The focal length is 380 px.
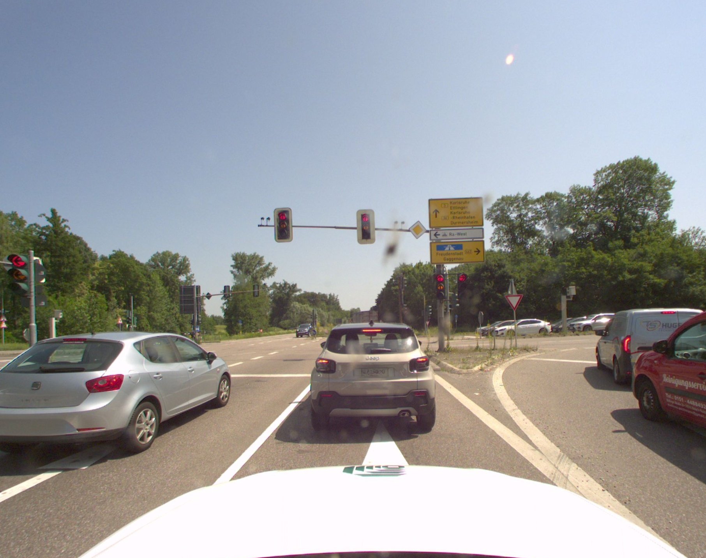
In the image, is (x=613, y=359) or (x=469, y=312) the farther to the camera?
(x=469, y=312)

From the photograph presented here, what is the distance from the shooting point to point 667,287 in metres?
44.0

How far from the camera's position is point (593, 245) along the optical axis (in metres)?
49.4

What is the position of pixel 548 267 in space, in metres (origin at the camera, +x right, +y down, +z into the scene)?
(26.21, -1.37, 49.76)

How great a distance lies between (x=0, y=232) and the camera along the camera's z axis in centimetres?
6512

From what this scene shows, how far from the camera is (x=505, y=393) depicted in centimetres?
757

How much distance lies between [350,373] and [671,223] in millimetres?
72277

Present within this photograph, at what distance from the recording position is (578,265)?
49.1 m

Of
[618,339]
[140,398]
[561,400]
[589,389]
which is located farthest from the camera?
[618,339]

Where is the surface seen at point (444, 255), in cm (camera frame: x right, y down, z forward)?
(411, -98, 1682)

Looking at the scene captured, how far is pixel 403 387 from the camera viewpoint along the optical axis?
4.86 m

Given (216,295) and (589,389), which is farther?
(216,295)

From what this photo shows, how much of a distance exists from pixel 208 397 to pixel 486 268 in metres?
53.7

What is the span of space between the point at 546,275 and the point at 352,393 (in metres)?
52.5

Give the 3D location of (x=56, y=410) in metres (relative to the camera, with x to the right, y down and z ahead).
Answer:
(-3.14, 1.38, 4.02)

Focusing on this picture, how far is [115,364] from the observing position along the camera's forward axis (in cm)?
433

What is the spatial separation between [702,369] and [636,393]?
1898 mm

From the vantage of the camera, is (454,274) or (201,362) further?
(454,274)

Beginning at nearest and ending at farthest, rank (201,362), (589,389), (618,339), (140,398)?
(140,398), (201,362), (589,389), (618,339)

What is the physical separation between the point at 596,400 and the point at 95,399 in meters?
7.92

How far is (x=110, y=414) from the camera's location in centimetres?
415

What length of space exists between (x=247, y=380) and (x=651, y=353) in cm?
901

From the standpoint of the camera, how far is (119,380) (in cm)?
432
